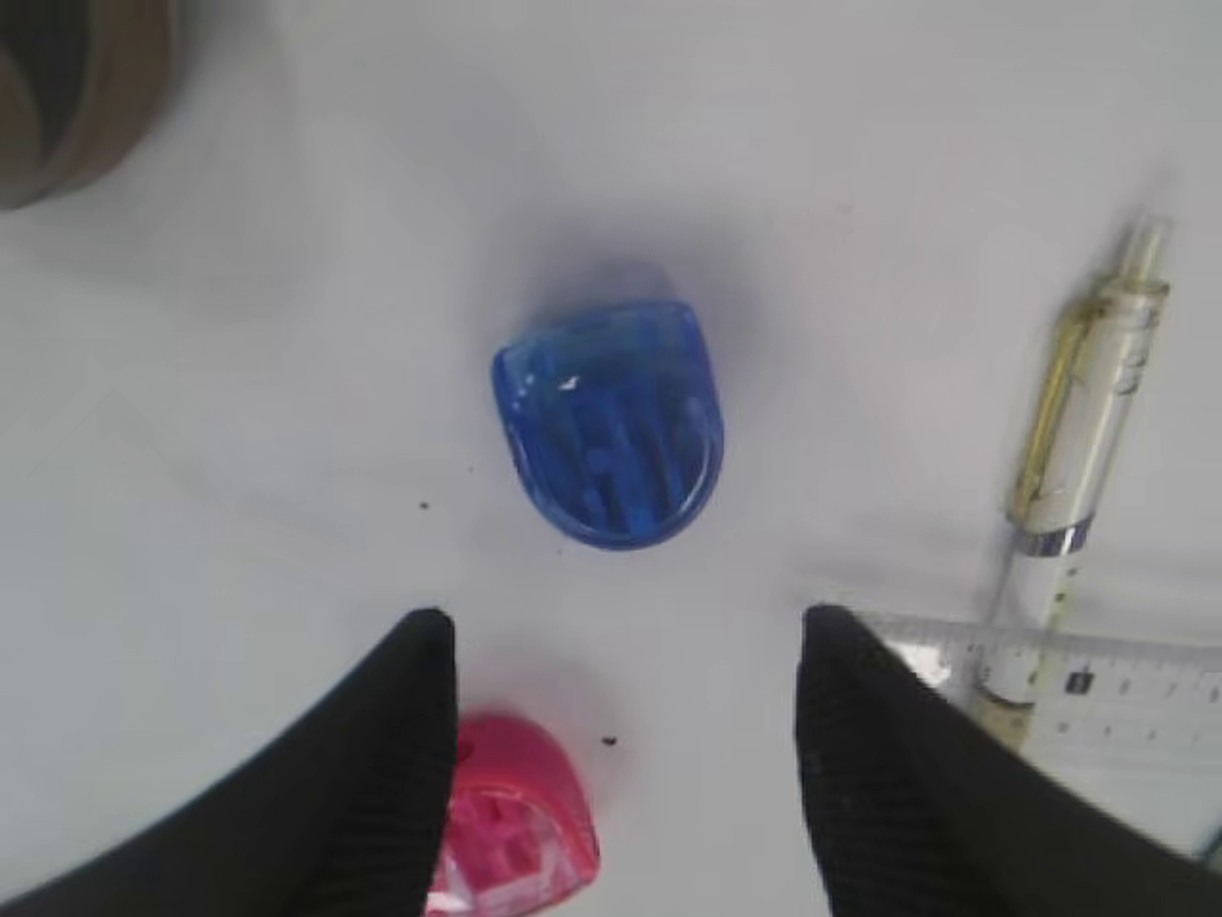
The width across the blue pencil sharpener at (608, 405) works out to 34 mm.
